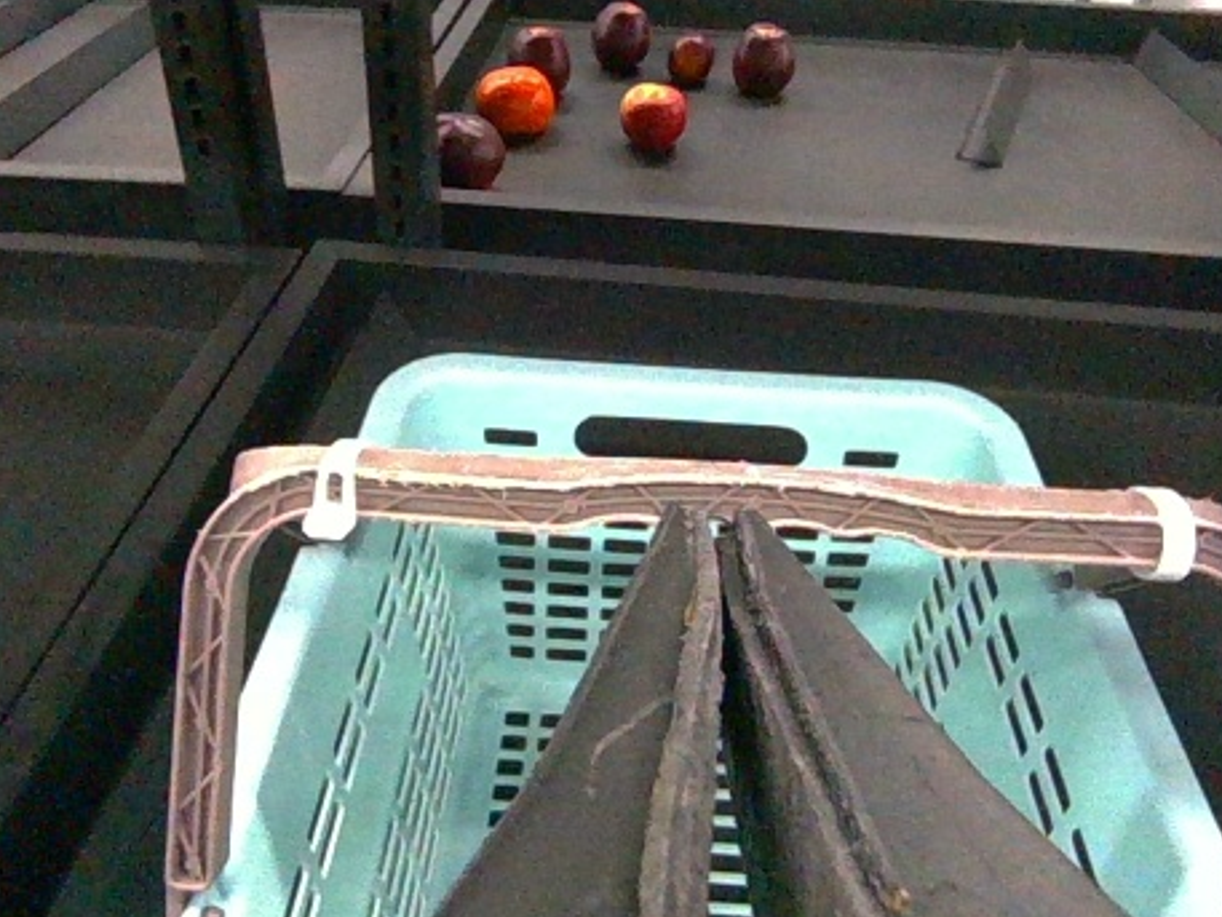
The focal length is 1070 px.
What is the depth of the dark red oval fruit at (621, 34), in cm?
144.2
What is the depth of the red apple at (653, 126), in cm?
124.1
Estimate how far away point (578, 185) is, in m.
1.133
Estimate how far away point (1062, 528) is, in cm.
25.5
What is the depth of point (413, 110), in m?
0.782
